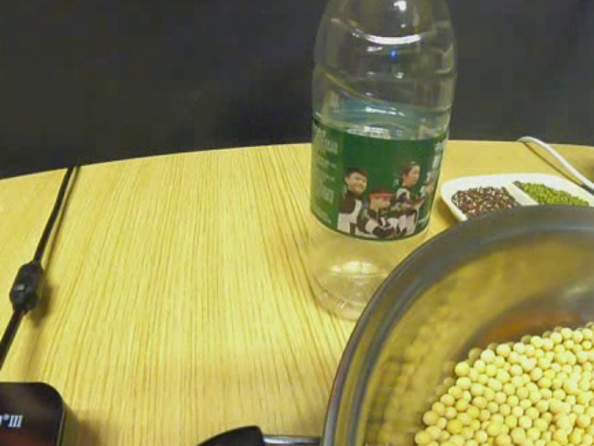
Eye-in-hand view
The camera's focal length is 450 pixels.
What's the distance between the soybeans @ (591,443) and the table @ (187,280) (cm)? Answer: 25.5
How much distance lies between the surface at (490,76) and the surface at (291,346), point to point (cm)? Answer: 44.1
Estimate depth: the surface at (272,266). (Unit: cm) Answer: 28.7
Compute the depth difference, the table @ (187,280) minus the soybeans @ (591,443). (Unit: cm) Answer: 13.0
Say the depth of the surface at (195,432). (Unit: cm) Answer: 17.5
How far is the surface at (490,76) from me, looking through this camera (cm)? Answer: 47.0
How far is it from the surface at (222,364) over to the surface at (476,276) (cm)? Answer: 13.5
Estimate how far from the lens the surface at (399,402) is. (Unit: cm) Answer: 15.9
